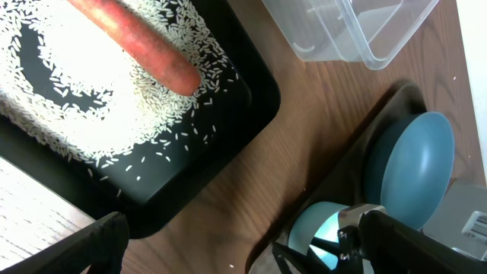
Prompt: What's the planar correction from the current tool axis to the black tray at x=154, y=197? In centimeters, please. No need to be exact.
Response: Left by 9 cm; down by 8 cm

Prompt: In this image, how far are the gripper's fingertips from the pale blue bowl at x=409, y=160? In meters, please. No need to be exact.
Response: 0.44 m

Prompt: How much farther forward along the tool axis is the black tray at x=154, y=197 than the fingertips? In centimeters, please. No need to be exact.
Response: 11 cm

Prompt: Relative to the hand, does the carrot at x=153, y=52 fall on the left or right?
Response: Left

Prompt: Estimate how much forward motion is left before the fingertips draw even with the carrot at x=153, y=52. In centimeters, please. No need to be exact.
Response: 13 cm

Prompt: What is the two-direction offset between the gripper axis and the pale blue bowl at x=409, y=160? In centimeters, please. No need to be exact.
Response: Right by 29 cm; down by 15 cm

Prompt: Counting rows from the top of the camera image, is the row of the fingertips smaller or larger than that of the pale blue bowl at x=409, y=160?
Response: Larger

